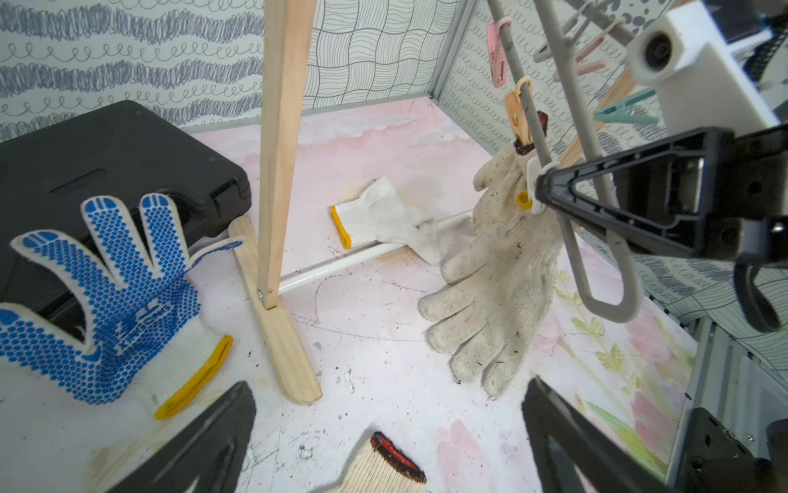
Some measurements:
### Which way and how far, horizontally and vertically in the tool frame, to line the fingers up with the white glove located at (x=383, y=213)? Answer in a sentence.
Aligning the claw with the white glove located at (x=383, y=213) in the gripper's frame takes 0.007 meters to the left and 0.057 meters down.

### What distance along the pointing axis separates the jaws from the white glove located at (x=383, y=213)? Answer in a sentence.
The approach depth from the fingertips to the white glove located at (x=383, y=213) is about 0.300 meters.

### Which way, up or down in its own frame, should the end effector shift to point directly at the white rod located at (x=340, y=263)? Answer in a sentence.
For pointing at the white rod located at (x=340, y=263), the required vertical shift in the gripper frame is down.

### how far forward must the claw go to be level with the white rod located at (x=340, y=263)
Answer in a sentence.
The forward offset of the white rod located at (x=340, y=263) from the gripper's fingertips along the tool axis is 0.225 meters.

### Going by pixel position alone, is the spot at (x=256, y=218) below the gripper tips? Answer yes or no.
No.

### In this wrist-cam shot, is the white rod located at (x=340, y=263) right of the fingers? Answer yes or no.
No.

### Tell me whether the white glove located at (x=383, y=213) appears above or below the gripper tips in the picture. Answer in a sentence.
In the picture, the white glove located at (x=383, y=213) is above the gripper tips.

